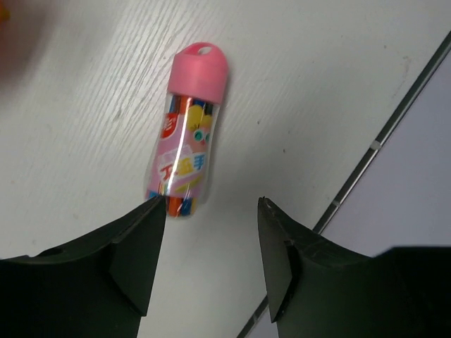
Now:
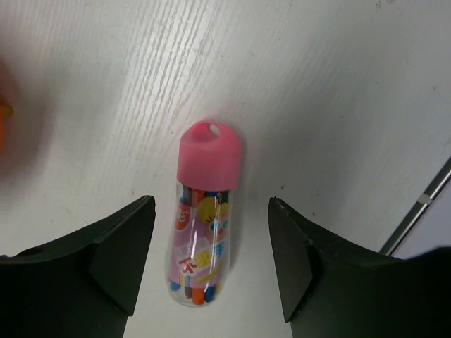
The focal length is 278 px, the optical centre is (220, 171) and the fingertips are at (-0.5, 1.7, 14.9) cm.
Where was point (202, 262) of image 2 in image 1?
[183, 170]
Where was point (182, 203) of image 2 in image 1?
[170, 112]
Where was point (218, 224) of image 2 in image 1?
[201, 134]
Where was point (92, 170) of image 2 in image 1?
[81, 88]
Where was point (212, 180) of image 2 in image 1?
[201, 88]
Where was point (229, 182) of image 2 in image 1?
[215, 95]
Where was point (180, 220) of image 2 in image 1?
[166, 128]
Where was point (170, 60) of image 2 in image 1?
out of view
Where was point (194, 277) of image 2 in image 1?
[173, 184]
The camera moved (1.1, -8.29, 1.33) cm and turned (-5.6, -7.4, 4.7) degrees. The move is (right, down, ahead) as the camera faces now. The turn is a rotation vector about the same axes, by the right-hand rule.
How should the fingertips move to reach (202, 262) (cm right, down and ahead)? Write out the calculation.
Match in image 1: (183, 170)
Lens distortion: small
With the camera's turn undone = (183, 170) rotated by (5.6, 7.4, -4.7) degrees = (218, 144)
Disparity in y = 144 - 262 = -118 px
Pixels from centre = 144 - 171 = -27 px
Depth = (focal length * move down - pixels from centre * move ahead) / disparity = (278 * (-8.29) - (-27) * 1.33) / (-118) = (-2304.62 - (-35.91)) / (-118) = -2268.71 / (-118) = 19.2 cm
Right of the camera = (x - centre x) * depth / focal length = (202 - 220) * 19.2 / 278 = -1.2 cm
Down from the camera = (y - centre y) * depth / focal length = (262 - 171) * 19.2 / 278 = 6.3 cm
From the fingertips = (right, down, depth) - fingertips = (-1.2, 6.3, 19.2) - (-0.5, 1.7, 14.9) = (-0.7, 4.6, 4.3) cm
If I closed now, would that point be between the fingertips? no
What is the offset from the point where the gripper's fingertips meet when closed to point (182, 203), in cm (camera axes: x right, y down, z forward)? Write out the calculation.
Match in image 1: (170, 112)
Lens distortion: small
With the camera's turn undone = (170, 112) rotated by (5.6, 7.4, -4.7) degrees = (200, 87)
Disparity in y = 87 - 203 = -116 px
Pixels from centre = 87 - 171 = -84 px
Depth = (focal length * move down - pixels from centre * move ahead) / disparity = (278 * (-8.29) - (-84) * 1.33) / (-116) = (-2304.62 - (-111.72)) / (-116) = -2192.9 / (-116) = 18.9 cm
Right of the camera = (x - centre x) * depth / focal length = (182 - 220) * 18.9 / 278 = -2.6 cm
Down from the camera = (y - centre y) * depth / focal length = (203 - 171) * 18.9 / 278 = 2.2 cm
From the fingertips = (right, down, depth) - fingertips = (-2.6, 2.2, 18.9) - (-0.5, 1.7, 14.9) = (-2.1, 0.5, 4.0) cm
If I closed now, would that point be between the fingertips? no
